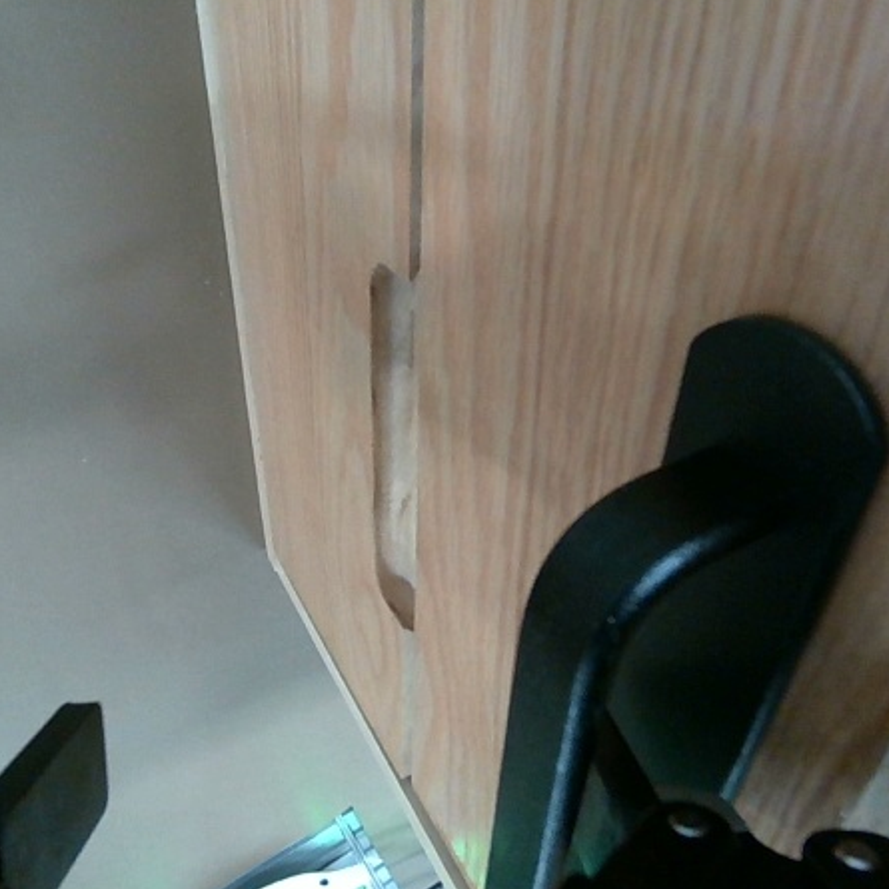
In the gripper's frame, the top drawer at (620, 198) sits relative to its pointing line, up or down, at 9.3 centimetres up.
In camera coordinates, the top drawer at (620, 198) has a depth of 11.7 centimetres.
For alignment with the top drawer at (620, 198), the direction of travel is right.
